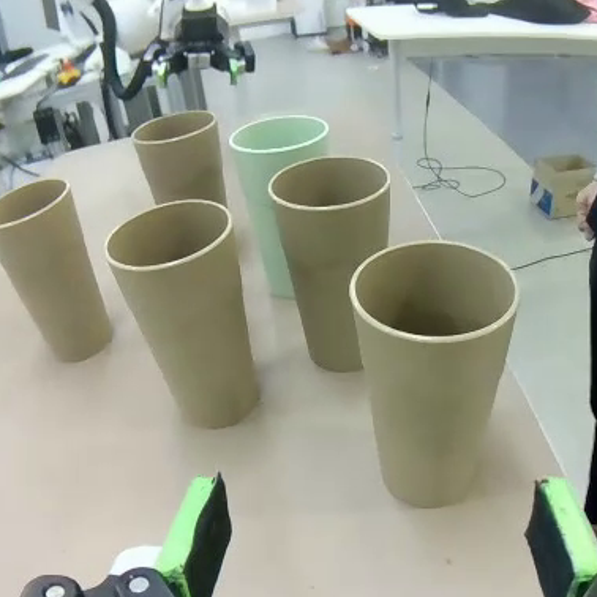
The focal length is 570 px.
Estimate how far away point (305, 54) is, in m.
5.449
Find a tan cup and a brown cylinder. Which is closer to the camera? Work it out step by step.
Tan cup: pixel (32, 223), depth ≈ 40.9 cm
Brown cylinder: pixel (327, 214), depth ≈ 36.4 cm
Depths: 36.4 < 40.9
Closer to the camera: brown cylinder
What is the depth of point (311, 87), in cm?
441.6
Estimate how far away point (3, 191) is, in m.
2.325
